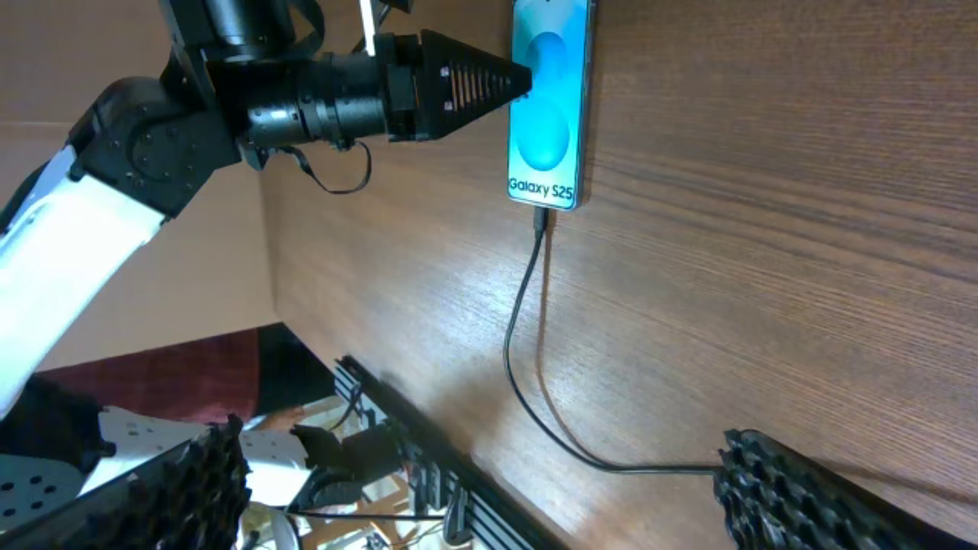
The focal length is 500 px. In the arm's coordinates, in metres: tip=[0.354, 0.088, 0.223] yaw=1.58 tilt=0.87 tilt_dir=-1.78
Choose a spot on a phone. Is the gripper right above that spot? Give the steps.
Phone: at (552, 22)
Going straight down, the gripper lands at: (847, 265)
Gap right in the picture ≈ -0.193 m
Gap up in the picture ≈ 0.137 m
Picture right, in the arm's axes = (cos(yaw), sin(yaw)) = (cos(1.58), sin(1.58)) = (-0.009, 1.000)
Picture up, in the arm's axes = (-sin(yaw), cos(yaw)) = (-1.000, -0.009)
Move = gap right × picture right + gap up × picture up = -0.193 × (-0.009, 1.000) + 0.137 × (-1.000, -0.009) = (-0.135, -0.194) m
Target = tip + move = (0.354, 0.088) + (-0.135, -0.194) = (0.219, -0.106) m
Distance to move = √((-0.135)² + (-0.194)²) = 0.236 m
Lined up (within 0.02 m)? 0.236 ≥ 0.02, so no
